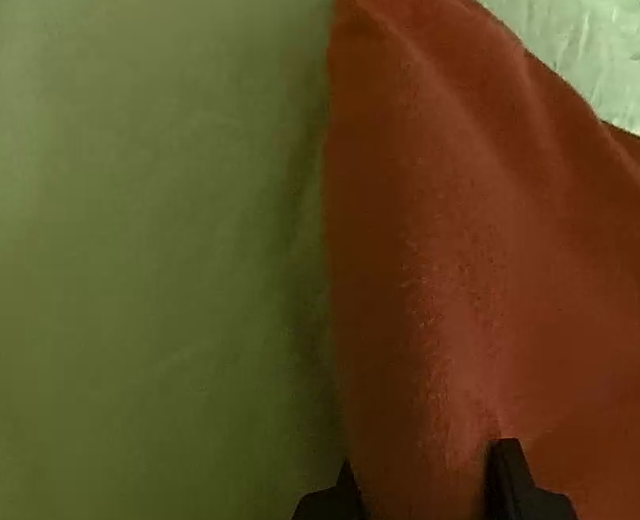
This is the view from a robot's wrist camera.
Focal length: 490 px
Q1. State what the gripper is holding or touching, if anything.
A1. The gripper's fingers are around a fold of rust-orange cloth and seem to be touching it.

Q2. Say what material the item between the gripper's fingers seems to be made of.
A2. It seems to be made of a soft, fuzzy fabric like fleece.

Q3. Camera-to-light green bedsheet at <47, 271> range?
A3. The camera is 4.5 in from the light green bedsheet at <47, 271>.

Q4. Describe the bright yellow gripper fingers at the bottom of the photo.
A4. The gripper fingers at the bottom are black, not bright yellow.

